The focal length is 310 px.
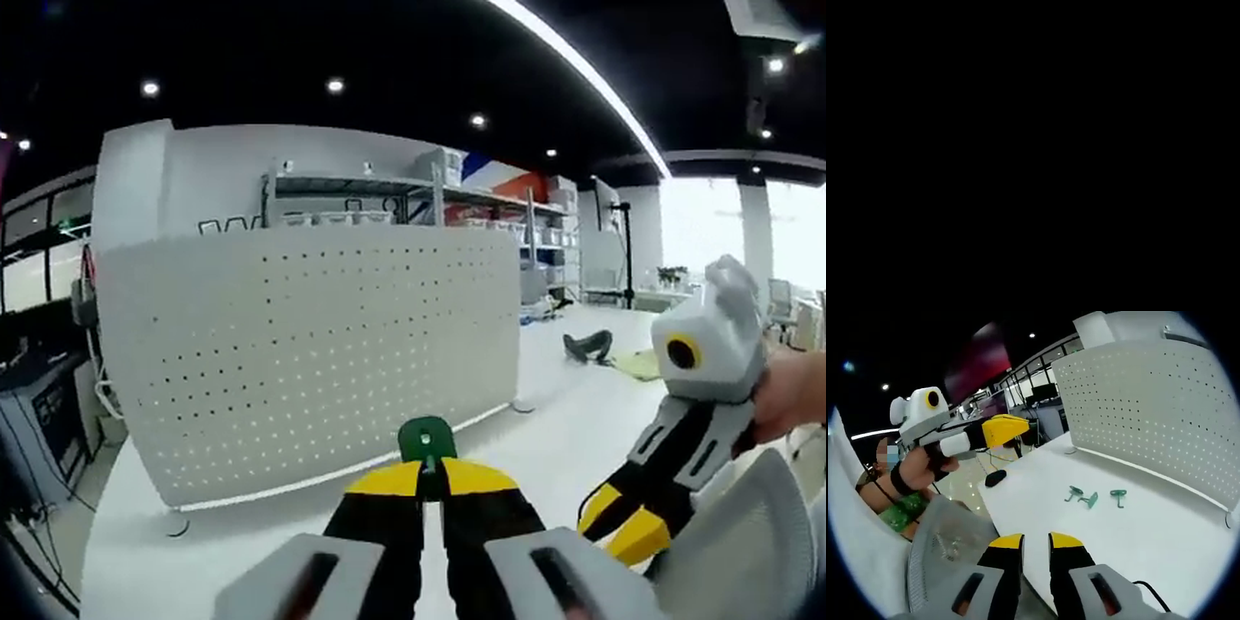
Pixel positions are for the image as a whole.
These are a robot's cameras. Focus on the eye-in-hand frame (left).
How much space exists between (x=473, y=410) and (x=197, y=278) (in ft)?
1.700

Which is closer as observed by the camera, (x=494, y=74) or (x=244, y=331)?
(x=244, y=331)

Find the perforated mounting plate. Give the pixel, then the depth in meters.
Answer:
(315, 353), 0.391 meters

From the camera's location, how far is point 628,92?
6.945 feet

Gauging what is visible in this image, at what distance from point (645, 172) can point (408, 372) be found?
607.9cm

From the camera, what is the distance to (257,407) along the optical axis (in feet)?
1.148

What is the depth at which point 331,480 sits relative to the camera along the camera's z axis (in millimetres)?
408

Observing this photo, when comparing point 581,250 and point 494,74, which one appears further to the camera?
point 581,250

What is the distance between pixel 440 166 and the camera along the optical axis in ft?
9.157

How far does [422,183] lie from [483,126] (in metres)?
1.745

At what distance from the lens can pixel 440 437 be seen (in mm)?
126

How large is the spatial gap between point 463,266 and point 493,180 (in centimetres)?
404.0

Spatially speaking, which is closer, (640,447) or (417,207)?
(640,447)

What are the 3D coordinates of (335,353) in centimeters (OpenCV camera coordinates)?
(-10.7, 6.0, 40.6)

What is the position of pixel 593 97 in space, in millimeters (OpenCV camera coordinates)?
(2068, -2500, 2416)

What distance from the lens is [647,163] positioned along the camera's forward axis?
3778mm

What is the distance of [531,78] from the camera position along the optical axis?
2.313 m

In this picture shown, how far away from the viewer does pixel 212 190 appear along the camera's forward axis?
212.3 centimetres
